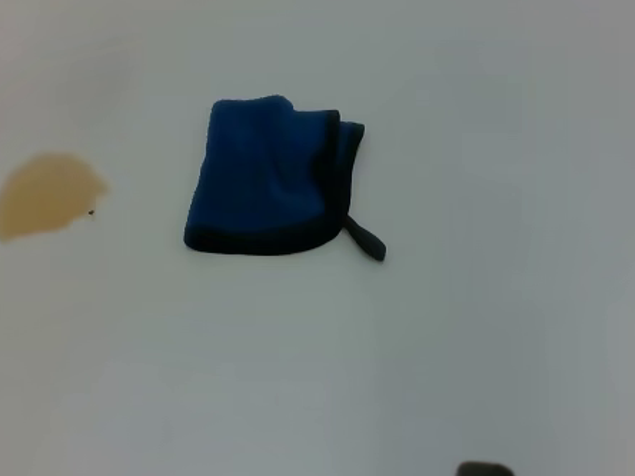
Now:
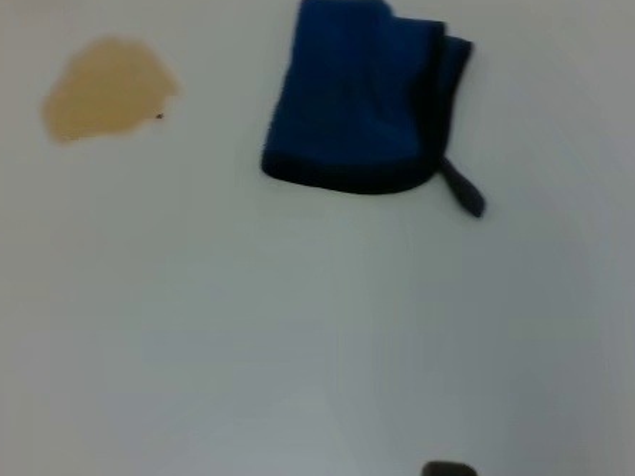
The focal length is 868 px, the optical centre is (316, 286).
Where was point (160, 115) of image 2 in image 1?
[92, 211]
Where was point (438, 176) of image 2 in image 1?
[343, 232]
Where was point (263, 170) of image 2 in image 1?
[188, 245]
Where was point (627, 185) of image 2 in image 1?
[506, 222]
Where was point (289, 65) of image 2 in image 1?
[204, 157]
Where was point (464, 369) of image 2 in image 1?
[383, 390]
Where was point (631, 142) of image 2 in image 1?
[505, 188]
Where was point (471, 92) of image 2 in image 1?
[364, 163]
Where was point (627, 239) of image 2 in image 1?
[512, 265]
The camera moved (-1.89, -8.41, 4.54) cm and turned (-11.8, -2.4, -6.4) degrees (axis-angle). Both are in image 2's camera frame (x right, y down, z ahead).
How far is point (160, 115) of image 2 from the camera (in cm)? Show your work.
In image 1: (92, 211)
Lens distortion: small
With the camera's turn undone = (92, 211) rotated by (11.8, 2.4, 6.4) degrees = (142, 3)
Shift in y = 3 − 115 = -112 px
Pixels from centre = 3 − 286 = -283 px
Depth = (focal length × move down − pixels from centre × move ahead) / shift = (868 × (-8.41) − (-283) × 4.54) / (-112) = (-7299.88 − (-1284.82)) / (-112) = -6015.06 / (-112) = 53.7 cm
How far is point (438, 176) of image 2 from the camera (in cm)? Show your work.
In image 1: (343, 232)
Lens distortion: small
With the camera's turn undone = (343, 232) rotated by (11.8, 2.4, 6.4) degrees = (397, 53)
Shift in y = 53 − 176 = -123 px
Pixels from centre = 53 − 286 = -233 px
Depth = (focal length × move down − pixels from centre × move ahead) / shift = (868 × (-8.41) − (-233) × 4.54) / (-123) = (-7299.88 − (-1057.82)) / (-123) = -6242.06 / (-123) = 50.7 cm
